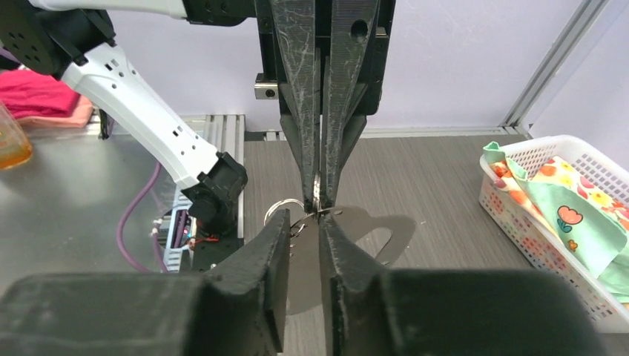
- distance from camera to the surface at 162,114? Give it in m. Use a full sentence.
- The camera sees the surface at 162,114 at a depth of 0.412 m.
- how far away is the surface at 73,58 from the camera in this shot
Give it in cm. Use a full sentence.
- The camera sees the surface at 73,58 at a depth of 33.7 cm.
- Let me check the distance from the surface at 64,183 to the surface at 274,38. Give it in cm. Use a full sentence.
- Taking depth into account, the surface at 64,183 and the surface at 274,38 are 62.2 cm apart.
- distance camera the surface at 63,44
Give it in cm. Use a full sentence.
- The surface at 63,44 lies at roughly 32.7 cm from the camera.
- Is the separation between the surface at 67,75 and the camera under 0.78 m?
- Yep.
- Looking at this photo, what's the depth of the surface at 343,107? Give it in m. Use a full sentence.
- The distance from the camera to the surface at 343,107 is 0.144 m.
